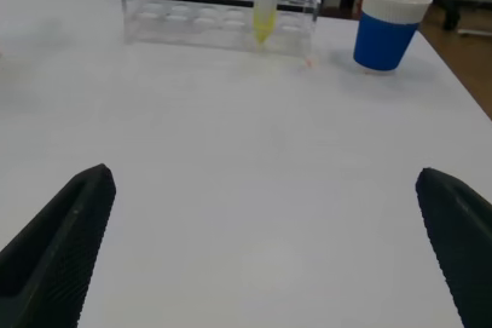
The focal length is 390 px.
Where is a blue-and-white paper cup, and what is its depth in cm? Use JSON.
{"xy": [397, 4], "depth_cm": 42.9}
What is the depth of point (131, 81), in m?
0.435
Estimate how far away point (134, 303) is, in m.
0.239
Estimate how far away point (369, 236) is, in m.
0.295
